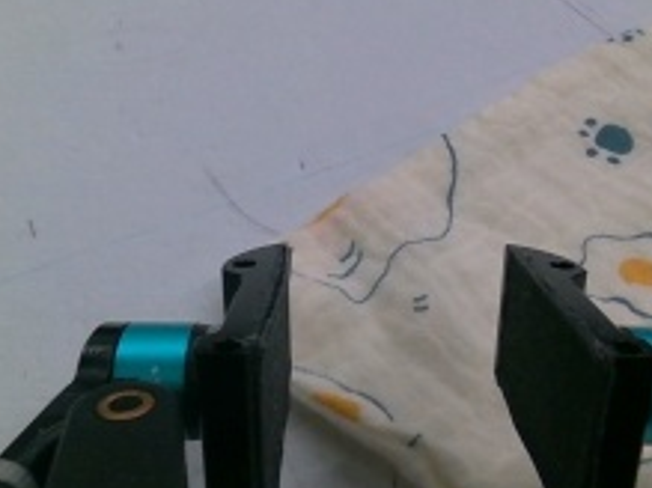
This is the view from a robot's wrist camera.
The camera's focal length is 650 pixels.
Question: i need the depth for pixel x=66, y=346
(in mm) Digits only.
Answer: 129

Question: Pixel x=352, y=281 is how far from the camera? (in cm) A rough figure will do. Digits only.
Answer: 14

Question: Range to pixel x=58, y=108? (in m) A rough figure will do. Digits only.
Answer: 0.17

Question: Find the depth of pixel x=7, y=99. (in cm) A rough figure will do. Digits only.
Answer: 18

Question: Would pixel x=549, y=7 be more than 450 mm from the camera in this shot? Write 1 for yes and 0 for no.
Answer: 0

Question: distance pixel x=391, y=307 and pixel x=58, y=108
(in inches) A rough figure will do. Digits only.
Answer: 4

